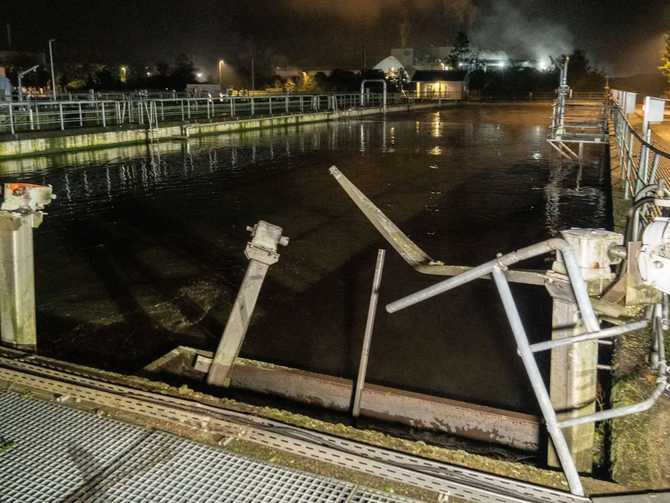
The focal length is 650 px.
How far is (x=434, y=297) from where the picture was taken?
6.93 m

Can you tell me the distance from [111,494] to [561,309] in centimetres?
215

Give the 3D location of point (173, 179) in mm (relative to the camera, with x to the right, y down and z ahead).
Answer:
(-3625, -1613, 14646)

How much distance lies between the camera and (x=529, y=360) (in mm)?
2603

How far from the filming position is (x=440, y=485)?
2706mm

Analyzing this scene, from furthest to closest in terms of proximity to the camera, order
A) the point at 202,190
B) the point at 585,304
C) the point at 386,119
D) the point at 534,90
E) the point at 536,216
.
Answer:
the point at 534,90 → the point at 386,119 → the point at 202,190 → the point at 536,216 → the point at 585,304

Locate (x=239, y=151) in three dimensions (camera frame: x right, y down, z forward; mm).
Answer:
(-3028, -3179, 20706)

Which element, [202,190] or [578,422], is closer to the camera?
[578,422]

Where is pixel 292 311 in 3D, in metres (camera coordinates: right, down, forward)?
(-0.43, 0.60, 6.53)

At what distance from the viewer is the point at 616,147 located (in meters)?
15.8

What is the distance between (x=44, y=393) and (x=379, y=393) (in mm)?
2065

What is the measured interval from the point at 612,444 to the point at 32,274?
12.4 feet

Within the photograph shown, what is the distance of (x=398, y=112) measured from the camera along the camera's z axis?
47420mm

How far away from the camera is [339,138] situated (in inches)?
1016

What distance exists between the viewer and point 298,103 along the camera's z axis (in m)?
40.9

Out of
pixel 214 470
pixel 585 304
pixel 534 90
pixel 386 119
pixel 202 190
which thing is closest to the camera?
pixel 585 304

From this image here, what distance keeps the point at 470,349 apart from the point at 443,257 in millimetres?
2709

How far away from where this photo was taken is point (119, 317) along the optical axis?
634cm

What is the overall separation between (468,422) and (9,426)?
2.67m

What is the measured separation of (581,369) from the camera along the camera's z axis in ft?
9.91

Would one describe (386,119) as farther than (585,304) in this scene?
Yes

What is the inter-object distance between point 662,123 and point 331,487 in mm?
28010
